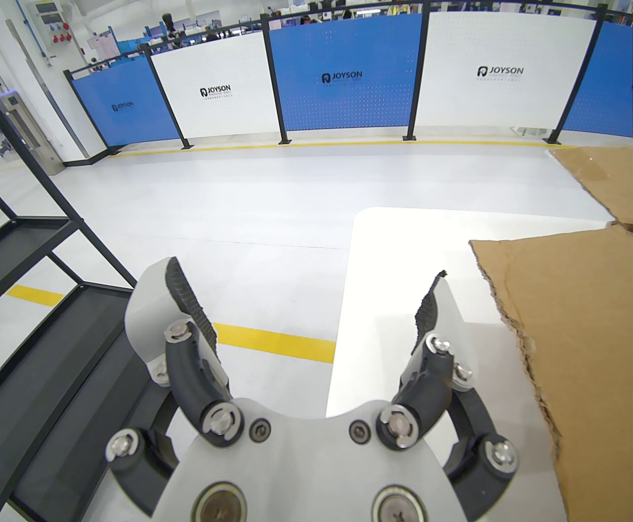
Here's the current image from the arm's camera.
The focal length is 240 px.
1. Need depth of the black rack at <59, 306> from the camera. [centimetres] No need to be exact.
That's 88 centimetres.
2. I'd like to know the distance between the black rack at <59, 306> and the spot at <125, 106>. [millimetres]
Roughly 3311 millimetres in a straight line.
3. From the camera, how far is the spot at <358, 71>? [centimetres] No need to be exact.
That's 219 centimetres.
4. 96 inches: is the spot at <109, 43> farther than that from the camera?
Yes
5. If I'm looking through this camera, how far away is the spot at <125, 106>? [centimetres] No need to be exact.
I'd say 290 centimetres.
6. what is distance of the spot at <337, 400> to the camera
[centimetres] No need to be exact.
About 25 centimetres from the camera.
